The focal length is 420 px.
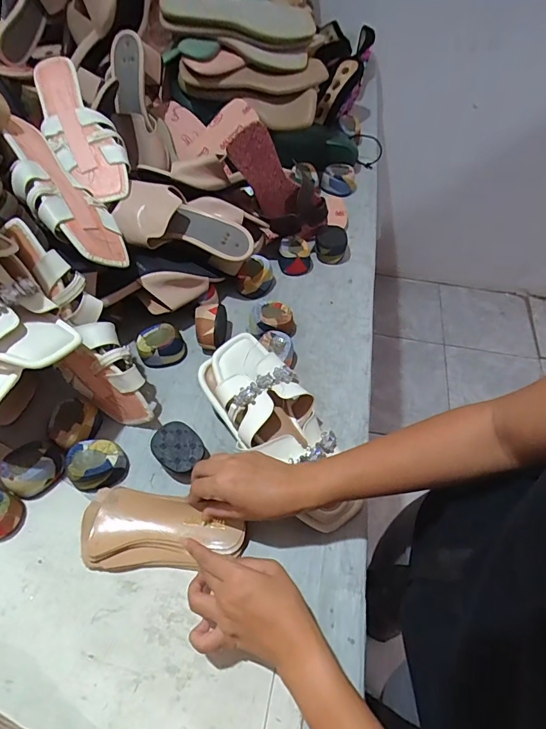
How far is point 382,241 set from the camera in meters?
1.520

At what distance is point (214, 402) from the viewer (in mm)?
497

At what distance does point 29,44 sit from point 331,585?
35.89 inches

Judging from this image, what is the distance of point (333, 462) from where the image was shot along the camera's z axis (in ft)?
1.309

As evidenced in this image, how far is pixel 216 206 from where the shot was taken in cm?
58.4

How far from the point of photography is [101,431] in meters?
0.519

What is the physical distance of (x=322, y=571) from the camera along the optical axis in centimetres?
44.2

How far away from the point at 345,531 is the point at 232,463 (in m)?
0.159

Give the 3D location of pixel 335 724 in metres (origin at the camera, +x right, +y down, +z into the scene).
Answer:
(0.045, 0.257, 0.300)

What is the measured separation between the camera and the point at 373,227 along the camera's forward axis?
2.470ft

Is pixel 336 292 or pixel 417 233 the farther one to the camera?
pixel 417 233

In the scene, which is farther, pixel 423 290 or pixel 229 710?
pixel 423 290

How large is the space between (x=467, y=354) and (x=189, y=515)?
1.378 meters

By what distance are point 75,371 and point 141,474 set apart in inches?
5.61

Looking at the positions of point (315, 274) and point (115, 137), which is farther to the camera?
point (315, 274)

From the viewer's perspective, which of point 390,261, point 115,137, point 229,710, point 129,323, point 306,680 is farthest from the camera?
point 390,261

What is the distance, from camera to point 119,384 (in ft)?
1.571

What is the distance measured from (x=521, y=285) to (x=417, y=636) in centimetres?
162.0

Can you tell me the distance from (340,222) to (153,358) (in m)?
0.398

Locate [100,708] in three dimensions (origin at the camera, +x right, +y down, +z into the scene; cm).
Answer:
(-15.4, 30.8, 37.6)

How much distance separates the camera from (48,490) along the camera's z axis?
48.0 centimetres

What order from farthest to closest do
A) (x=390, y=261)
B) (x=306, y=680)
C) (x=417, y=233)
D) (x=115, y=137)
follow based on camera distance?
(x=390, y=261), (x=417, y=233), (x=115, y=137), (x=306, y=680)

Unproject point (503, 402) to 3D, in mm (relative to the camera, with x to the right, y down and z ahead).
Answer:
(195, 32, 355)
